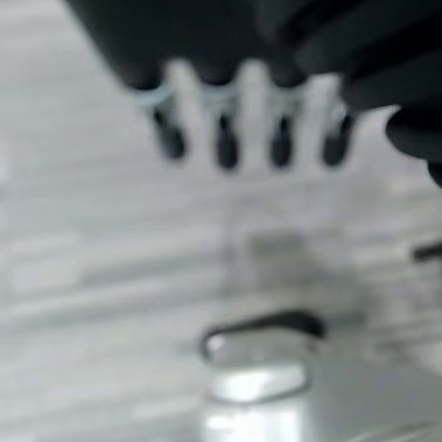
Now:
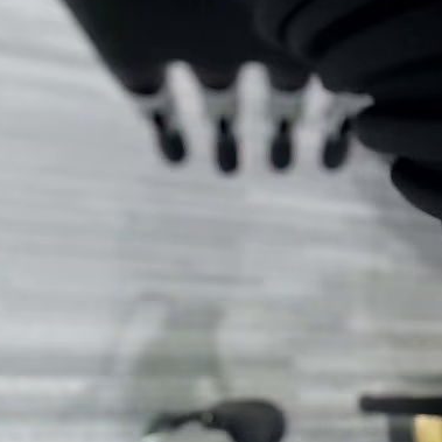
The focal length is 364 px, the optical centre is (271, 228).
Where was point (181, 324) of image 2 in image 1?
[231, 220]
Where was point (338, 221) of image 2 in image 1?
hidden
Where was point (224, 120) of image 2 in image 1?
on the gripper
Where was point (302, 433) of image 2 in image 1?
[360, 288]
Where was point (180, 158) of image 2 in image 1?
on the gripper
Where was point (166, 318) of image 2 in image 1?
[217, 218]
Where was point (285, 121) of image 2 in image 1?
on the gripper
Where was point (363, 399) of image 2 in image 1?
[414, 251]
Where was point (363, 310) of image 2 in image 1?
[403, 170]
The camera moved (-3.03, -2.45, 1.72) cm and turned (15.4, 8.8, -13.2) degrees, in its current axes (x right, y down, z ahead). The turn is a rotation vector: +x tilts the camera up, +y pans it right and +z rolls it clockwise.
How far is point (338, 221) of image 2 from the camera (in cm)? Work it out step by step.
In image 1: hidden, so can't triangulate
Estimated depth: about 62.8 cm
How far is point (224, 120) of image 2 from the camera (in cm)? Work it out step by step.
In image 1: it moves with the camera, so can't triangulate
Estimated depth: about 14.7 cm
